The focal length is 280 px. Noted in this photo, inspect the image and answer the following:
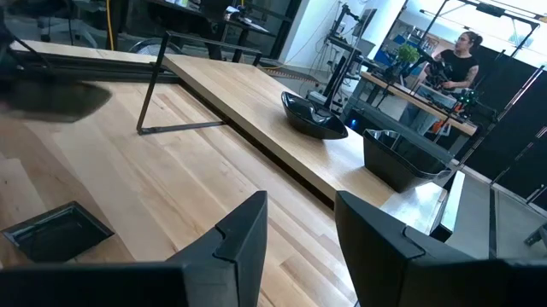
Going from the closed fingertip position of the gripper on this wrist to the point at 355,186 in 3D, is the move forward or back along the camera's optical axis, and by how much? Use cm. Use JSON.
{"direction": "forward", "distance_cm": 17.5}

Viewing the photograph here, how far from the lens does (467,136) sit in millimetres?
2682

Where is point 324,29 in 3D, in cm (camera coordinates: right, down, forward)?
(77.5, -214.7, 477.9)

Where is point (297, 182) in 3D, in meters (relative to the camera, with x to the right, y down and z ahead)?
(0.035, 0.057, 0.534)

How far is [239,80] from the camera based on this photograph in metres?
0.425

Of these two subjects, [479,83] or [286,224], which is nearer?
[286,224]

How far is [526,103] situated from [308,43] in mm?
3246

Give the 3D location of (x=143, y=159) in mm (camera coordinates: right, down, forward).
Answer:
(-205, 9, 416)

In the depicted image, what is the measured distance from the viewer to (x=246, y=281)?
68 mm

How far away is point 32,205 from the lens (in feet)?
0.940

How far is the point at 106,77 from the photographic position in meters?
0.569

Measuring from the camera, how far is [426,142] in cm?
283.8

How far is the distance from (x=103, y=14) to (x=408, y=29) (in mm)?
3427

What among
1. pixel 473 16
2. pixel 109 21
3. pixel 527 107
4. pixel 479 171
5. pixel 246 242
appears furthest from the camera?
pixel 479 171

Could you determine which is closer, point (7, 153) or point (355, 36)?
point (7, 153)

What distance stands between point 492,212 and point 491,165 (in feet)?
2.931

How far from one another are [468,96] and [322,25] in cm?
274.9

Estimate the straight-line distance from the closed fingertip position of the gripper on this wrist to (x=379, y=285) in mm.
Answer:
44

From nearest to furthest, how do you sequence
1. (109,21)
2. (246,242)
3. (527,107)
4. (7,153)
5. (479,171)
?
(246,242), (7,153), (109,21), (527,107), (479,171)

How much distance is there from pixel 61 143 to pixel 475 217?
357.9cm

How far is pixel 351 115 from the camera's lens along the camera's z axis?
301.9cm

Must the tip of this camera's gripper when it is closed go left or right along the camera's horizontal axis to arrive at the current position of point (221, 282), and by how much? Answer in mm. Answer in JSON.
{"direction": "left", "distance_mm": 21}

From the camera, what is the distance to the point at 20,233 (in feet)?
0.811

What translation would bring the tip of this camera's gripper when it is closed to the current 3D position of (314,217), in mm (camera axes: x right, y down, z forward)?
(48, 89, 352)

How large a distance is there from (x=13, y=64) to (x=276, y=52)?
16.178 ft

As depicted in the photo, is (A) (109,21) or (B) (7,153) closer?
(B) (7,153)

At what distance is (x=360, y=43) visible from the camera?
3716 mm
